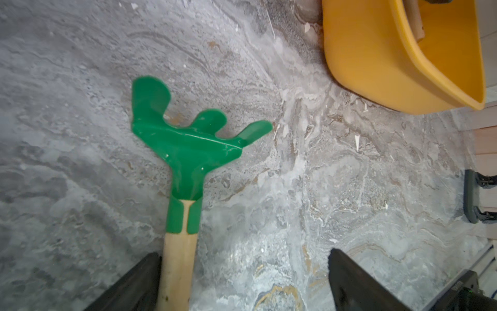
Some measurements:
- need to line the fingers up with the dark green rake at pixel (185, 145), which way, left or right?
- Left for the dark green rake at pixel (185, 145).
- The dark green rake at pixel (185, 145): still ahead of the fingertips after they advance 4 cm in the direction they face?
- No
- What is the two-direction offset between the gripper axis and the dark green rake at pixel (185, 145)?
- Move 3.2 cm left and 5.1 cm up.
